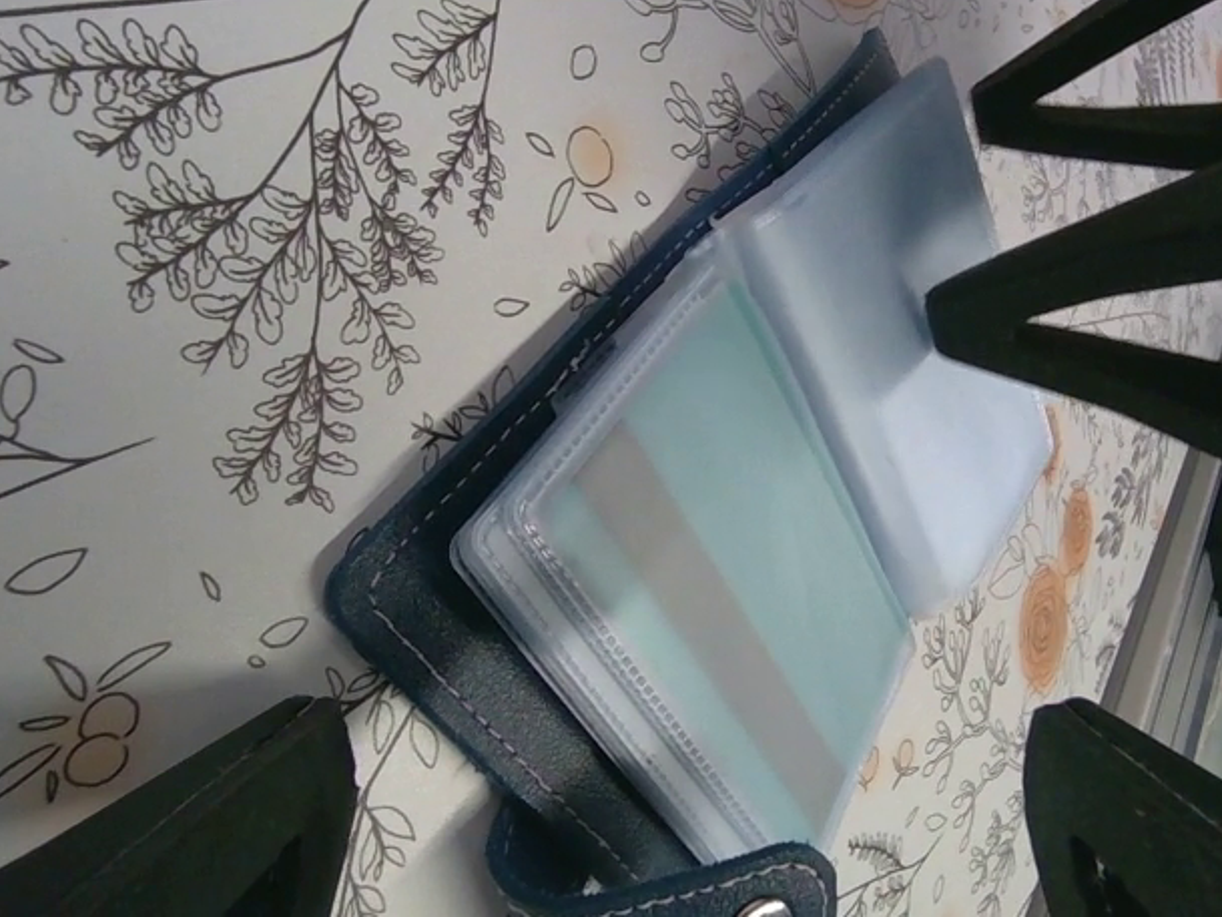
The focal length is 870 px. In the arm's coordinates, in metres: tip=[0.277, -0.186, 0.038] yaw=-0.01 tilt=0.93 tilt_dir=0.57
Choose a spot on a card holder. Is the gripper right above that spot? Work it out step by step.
Card holder: at (412, 617)
Spot straight below the gripper: (542, 703)
Error right in the picture ≈ -0.016 m
Error up in the picture ≈ 0.013 m
Picture right, in the arm's axes = (cos(yaw), sin(yaw)) = (cos(-0.01), sin(-0.01)) = (1.000, -0.010)
Picture up, in the arm's axes = (-sin(yaw), cos(yaw)) = (0.010, 1.000)
Move = error right * picture right + error up * picture up = -0.016 * (1.000, -0.010) + 0.013 * (0.010, 1.000) = (-0.016, 0.013) m
Goal = tip + move = (0.277, -0.186) + (-0.016, 0.013) = (0.261, -0.173) m
Length of the move = sqrt((-0.016)^2 + 0.013^2) = 0.021 m
Lined up (within 0.02 m)? 0.021 >= 0.02, so no
